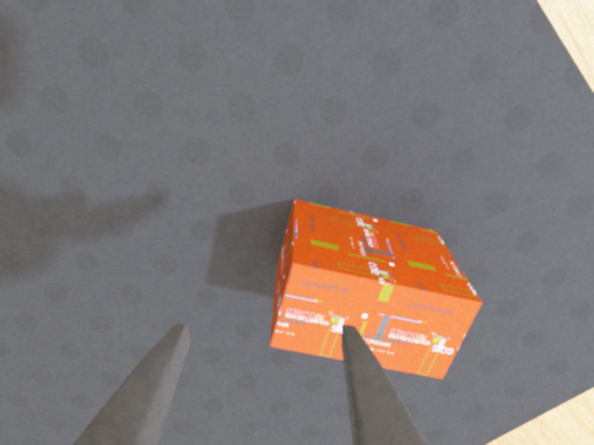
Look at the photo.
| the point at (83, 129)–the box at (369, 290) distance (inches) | 7 |
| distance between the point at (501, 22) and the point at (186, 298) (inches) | 10 |
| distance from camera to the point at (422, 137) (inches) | 10 |
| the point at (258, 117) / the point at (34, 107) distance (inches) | 5 |
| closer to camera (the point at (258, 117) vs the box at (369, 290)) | box at (369, 290) |
